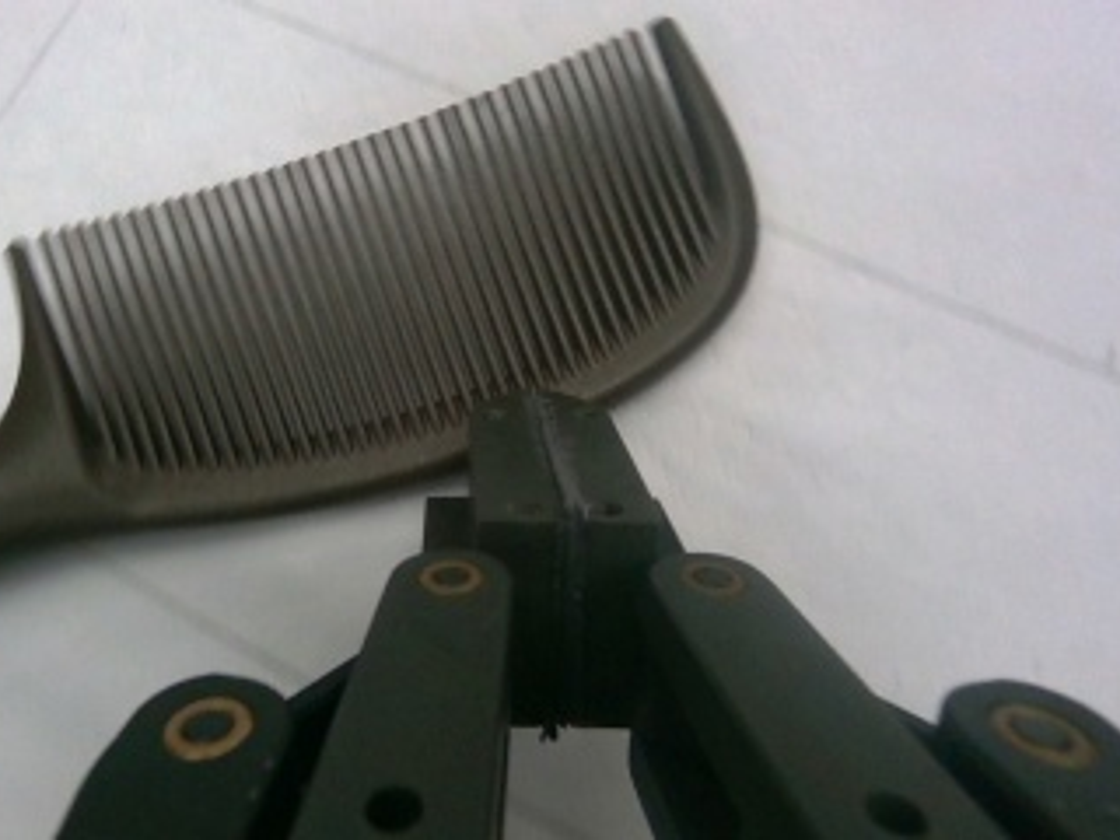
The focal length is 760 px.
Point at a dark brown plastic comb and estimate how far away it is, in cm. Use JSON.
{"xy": [278, 323], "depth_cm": 9.8}
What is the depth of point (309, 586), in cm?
11.4
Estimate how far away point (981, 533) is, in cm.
10.8
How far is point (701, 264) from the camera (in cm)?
11.7
